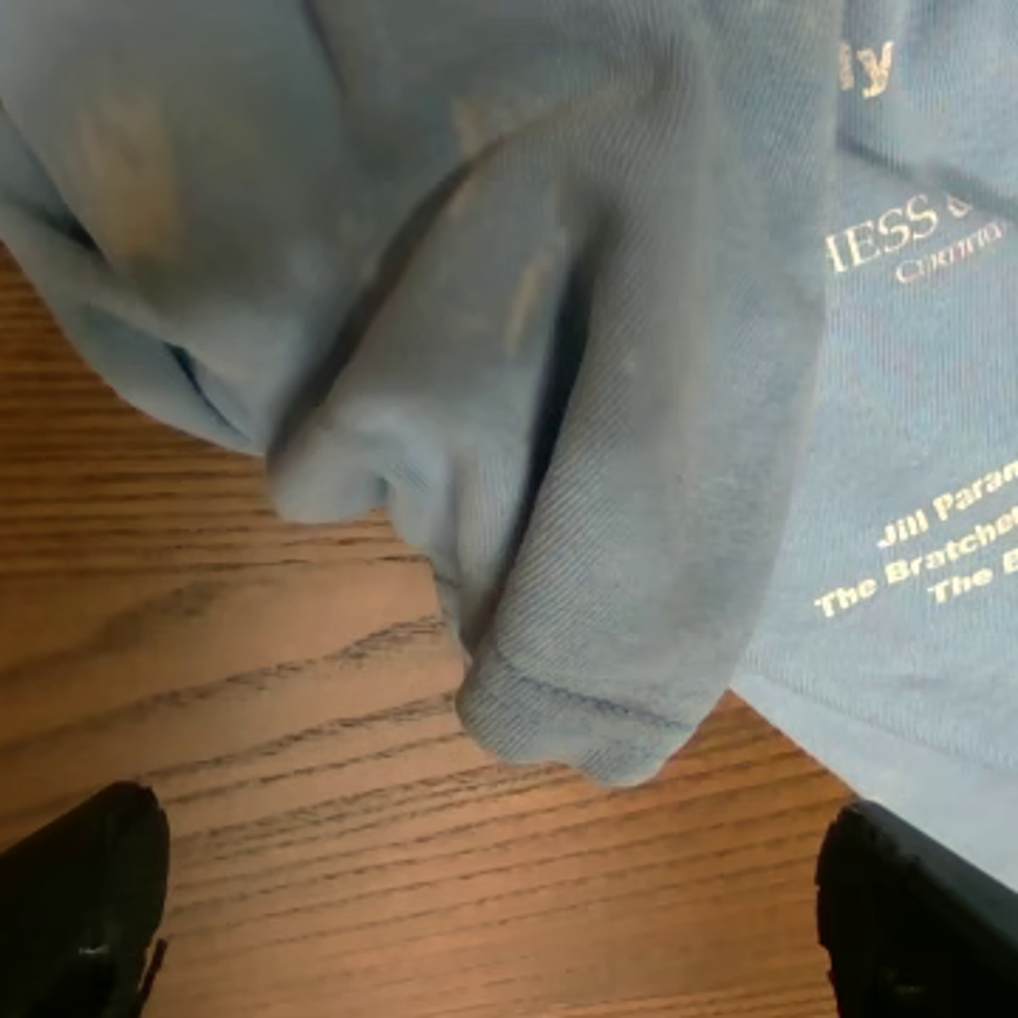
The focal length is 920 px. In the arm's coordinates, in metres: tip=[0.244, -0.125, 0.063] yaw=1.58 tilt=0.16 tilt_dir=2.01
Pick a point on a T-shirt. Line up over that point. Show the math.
T-shirt: at (991, 354)
Going straight down, the gripper lands at: (457, 655)
Gap right in the image ≈ 0.093 m
Gap up in the image ≈ 0.035 m
Image right, in the arm's axes = (cos(yaw), sin(yaw)) = (cos(1.58), sin(1.58)) = (-0.009, 1.000)
Image up, in the arm's axes = (-sin(yaw), cos(yaw)) = (-1.000, -0.009)
Move = gap right × image right + gap up × image up = 0.093 × (-0.009, 1.000) + 0.035 × (-1.000, -0.009) = (-0.036, 0.093) m
New position = tip + move = (0.244, -0.125) + (-0.036, 0.093) = (0.208, -0.032) m
Length of the move = √((-0.036)² + 0.093²) = 0.100 m
Lined up before the move (within 0.02 m)? 0.100 ≥ 0.02, so no
